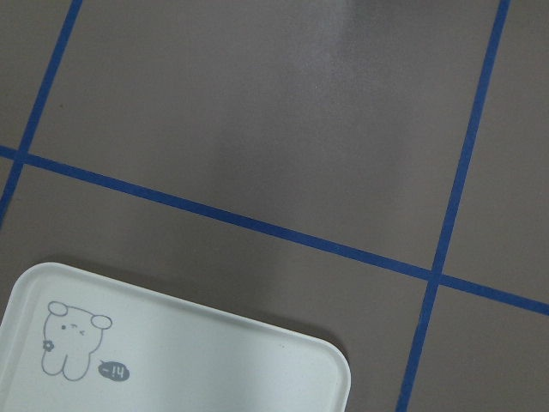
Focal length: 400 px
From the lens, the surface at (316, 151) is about 376 mm away.
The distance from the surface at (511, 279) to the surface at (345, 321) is 161 mm.
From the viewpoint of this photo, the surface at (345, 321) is 364 mm away.
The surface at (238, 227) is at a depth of 370 mm.
